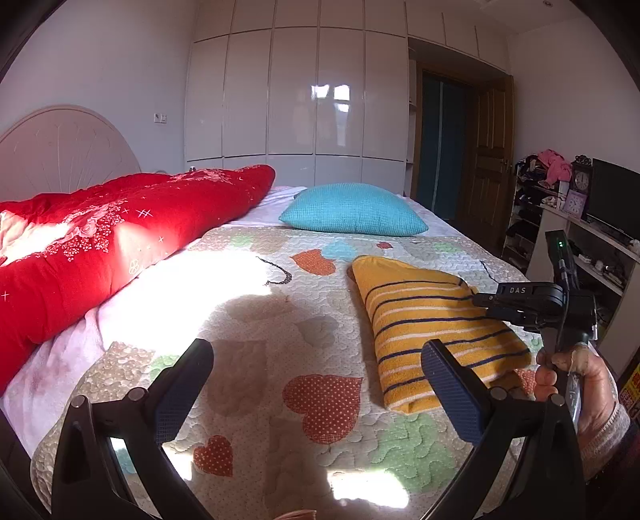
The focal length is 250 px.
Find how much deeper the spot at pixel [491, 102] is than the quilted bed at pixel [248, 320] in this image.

In this image, the spot at pixel [491, 102] is behind the quilted bed at pixel [248, 320] by roughly 1496 millimetres.

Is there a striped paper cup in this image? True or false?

false

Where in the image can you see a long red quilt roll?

[112, 248]

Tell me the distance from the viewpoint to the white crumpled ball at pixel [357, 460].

No white crumpled ball in view, so I can't say.

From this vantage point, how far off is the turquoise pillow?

The turquoise pillow lies at roughly 679 millimetres from the camera.

